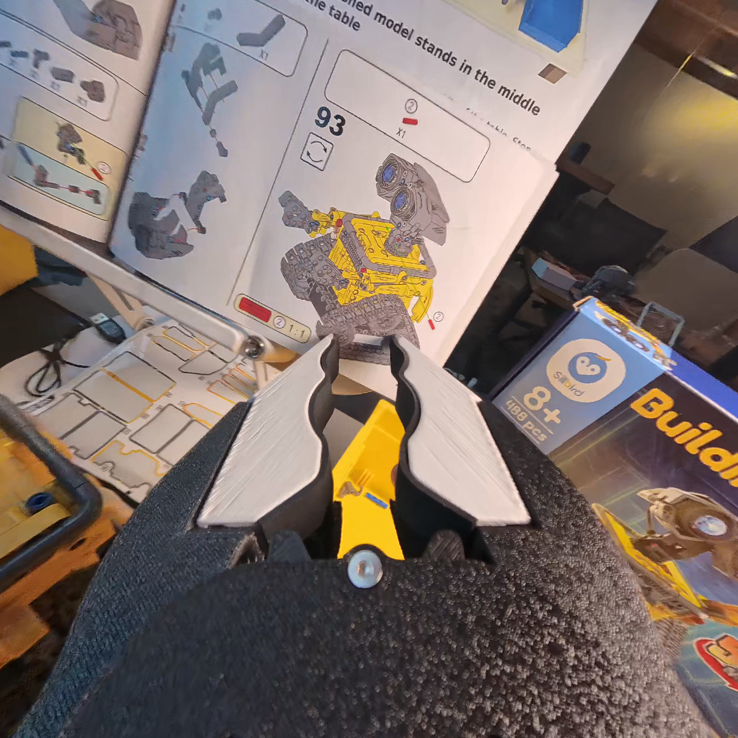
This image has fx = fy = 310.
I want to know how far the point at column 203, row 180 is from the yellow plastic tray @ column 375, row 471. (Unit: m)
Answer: Looks like 0.248 meters.
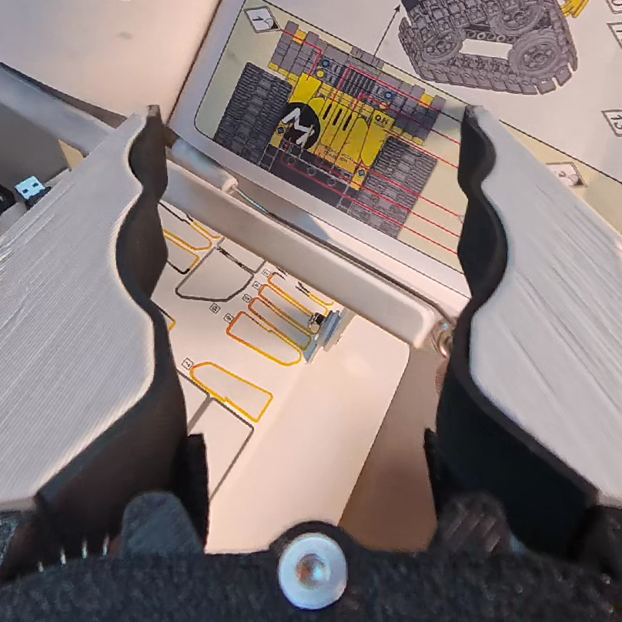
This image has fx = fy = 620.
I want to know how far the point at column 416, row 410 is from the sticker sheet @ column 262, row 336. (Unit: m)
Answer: Looks like 0.090 meters.
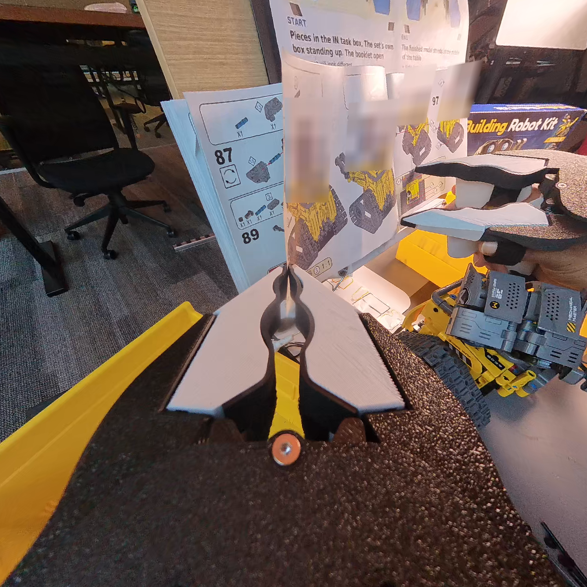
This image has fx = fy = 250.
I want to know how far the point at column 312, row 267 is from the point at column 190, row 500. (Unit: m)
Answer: Looks like 0.148 meters.
